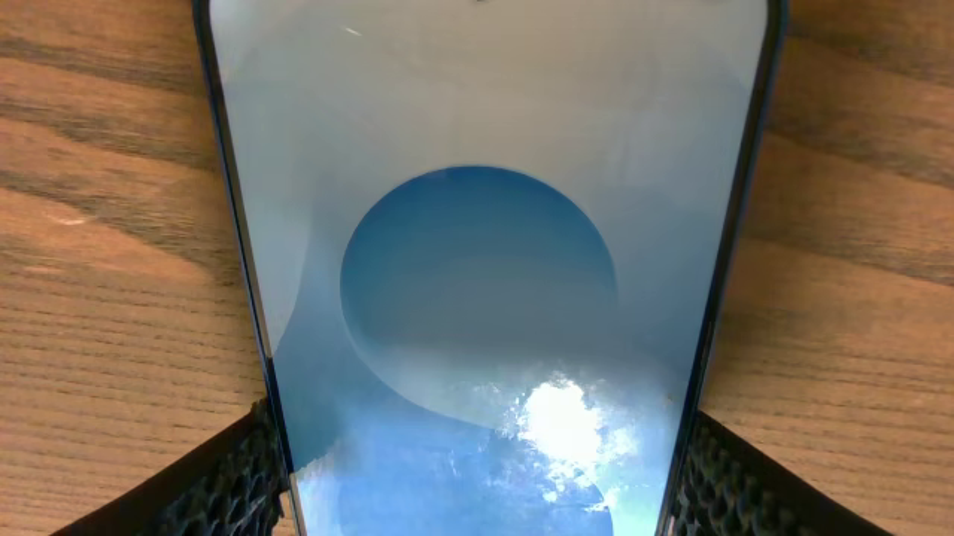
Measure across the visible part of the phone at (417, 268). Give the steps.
Real size: about 7.8 cm
Edge pixels: (245, 268), (726, 268)
Apparent size = 726 - 245 = 481 px
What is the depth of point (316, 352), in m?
0.082
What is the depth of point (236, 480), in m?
0.076
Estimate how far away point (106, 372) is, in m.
0.096
